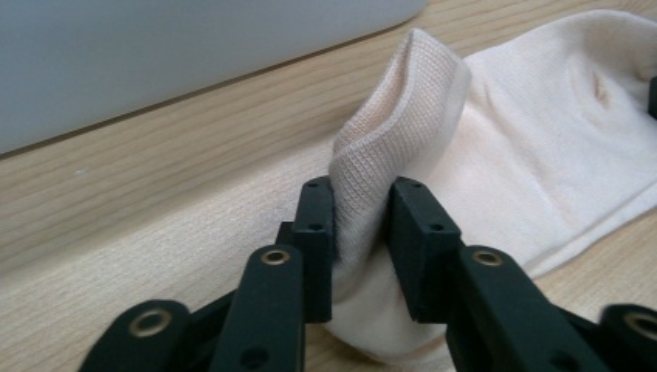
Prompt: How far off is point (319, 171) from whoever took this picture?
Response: Close to 12.4 cm.

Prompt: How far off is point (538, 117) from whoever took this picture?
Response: Close to 14.2 cm.

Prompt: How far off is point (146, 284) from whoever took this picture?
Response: Close to 10.0 cm.

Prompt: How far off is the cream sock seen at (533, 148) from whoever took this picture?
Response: Close to 13.6 cm.

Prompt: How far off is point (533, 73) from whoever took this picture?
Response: Close to 14.9 cm.

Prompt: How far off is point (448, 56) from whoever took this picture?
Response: Close to 9.8 cm.

